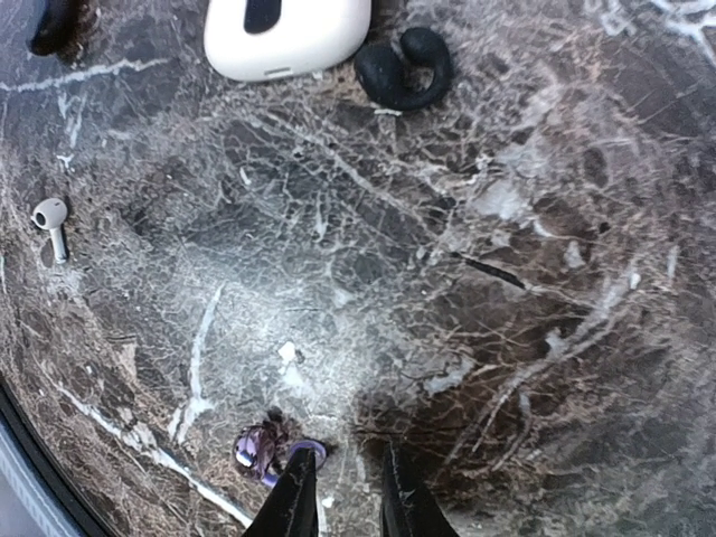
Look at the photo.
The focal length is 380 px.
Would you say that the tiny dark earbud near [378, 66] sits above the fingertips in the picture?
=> Yes.
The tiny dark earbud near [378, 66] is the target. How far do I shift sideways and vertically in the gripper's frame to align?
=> Right 7mm, up 96mm.
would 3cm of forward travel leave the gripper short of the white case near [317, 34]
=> Yes.
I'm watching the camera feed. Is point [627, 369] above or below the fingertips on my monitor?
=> Above.
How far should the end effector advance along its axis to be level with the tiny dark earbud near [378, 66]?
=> 39mm.
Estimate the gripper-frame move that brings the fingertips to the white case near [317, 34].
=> Left 8mm, up 105mm, forward 43mm.
